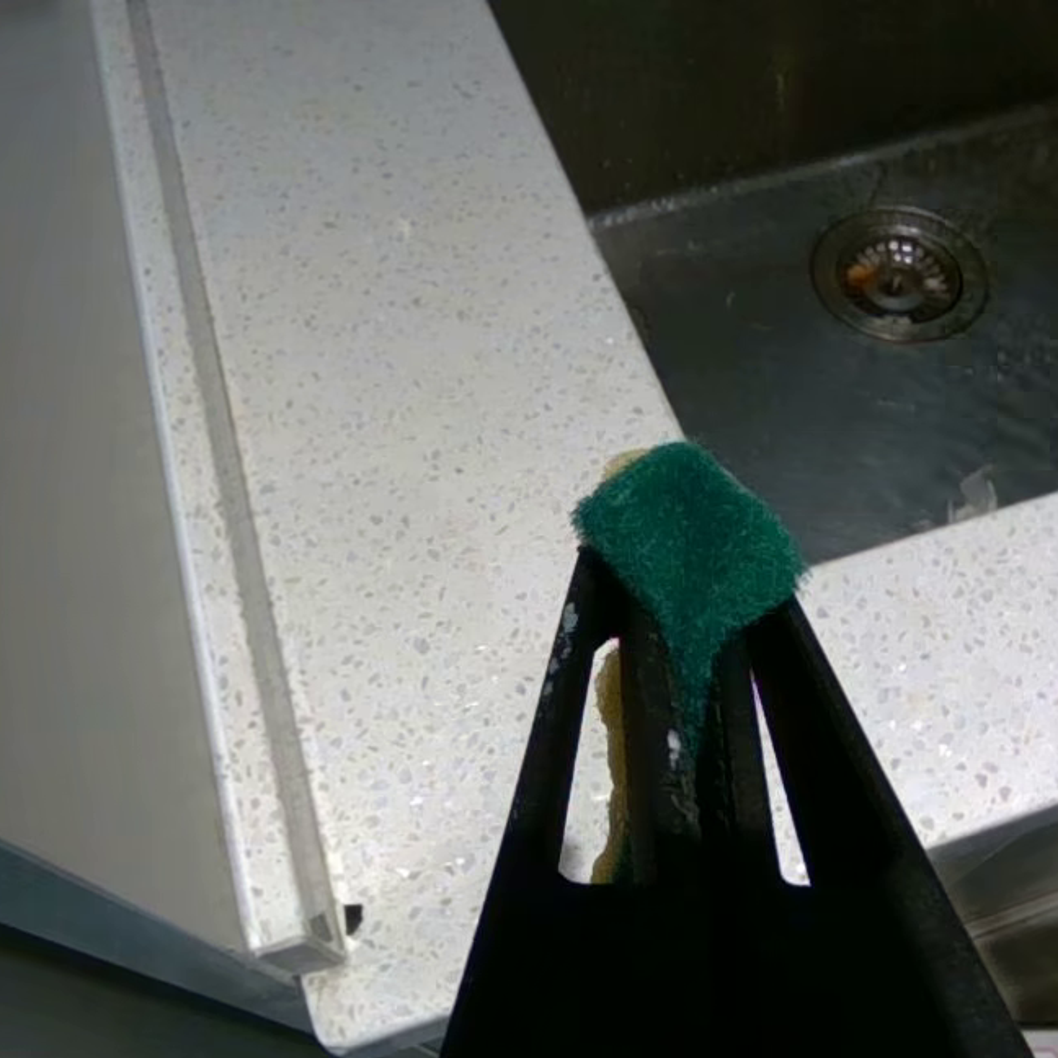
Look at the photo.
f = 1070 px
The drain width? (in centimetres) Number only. 11.7
